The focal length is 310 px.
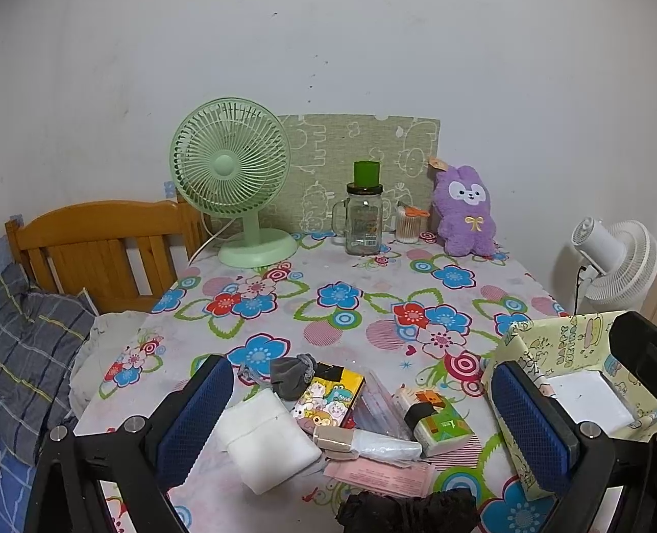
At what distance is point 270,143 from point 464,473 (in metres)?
0.520

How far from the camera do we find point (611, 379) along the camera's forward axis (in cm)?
25.7

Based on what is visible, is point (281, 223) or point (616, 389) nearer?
point (616, 389)

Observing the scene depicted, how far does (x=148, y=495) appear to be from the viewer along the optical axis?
45mm

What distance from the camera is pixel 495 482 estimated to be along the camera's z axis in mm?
205

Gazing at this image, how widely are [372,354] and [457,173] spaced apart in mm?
496

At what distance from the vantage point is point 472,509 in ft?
0.530

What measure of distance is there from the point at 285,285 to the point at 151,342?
25.0 centimetres

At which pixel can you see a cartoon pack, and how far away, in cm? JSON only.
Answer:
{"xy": [328, 400], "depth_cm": 28.3}

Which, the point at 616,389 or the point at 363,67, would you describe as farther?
the point at 363,67

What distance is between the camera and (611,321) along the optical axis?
0.843ft

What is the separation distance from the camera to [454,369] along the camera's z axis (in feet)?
1.140

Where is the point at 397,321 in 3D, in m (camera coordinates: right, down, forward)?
(0.099, 0.079, 0.443)

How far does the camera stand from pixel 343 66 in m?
0.600

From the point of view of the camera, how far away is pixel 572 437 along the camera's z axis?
0.055 metres

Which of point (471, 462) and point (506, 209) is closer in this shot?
point (471, 462)

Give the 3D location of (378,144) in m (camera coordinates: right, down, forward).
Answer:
(0.111, -0.283, 0.680)

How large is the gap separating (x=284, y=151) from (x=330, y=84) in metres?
0.255
